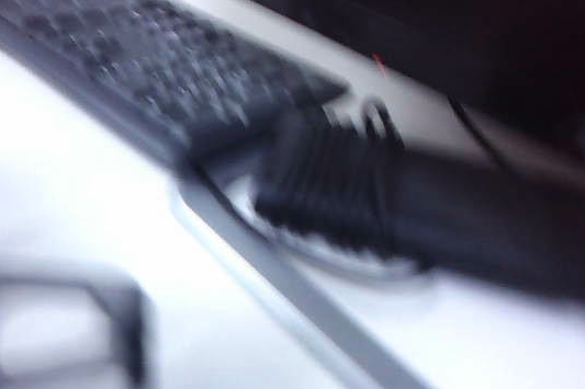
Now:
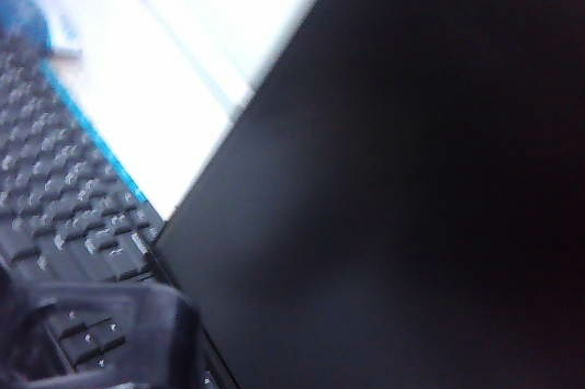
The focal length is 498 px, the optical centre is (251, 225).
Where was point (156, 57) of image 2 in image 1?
out of view
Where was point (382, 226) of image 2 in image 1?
out of view
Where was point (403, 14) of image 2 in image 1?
out of view
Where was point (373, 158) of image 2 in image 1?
out of view
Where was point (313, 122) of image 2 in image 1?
out of view
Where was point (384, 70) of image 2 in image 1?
out of view
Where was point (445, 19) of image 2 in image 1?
out of view
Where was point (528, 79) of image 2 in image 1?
out of view
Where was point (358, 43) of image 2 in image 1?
out of view
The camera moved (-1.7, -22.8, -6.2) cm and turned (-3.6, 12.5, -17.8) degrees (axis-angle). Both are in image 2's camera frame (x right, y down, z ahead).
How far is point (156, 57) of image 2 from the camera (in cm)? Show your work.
In image 1: out of view, so can't triangulate
Depth ≈ 55.2 cm
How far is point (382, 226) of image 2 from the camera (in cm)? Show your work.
In image 1: out of view, so can't triangulate
Depth ≈ 18.8 cm
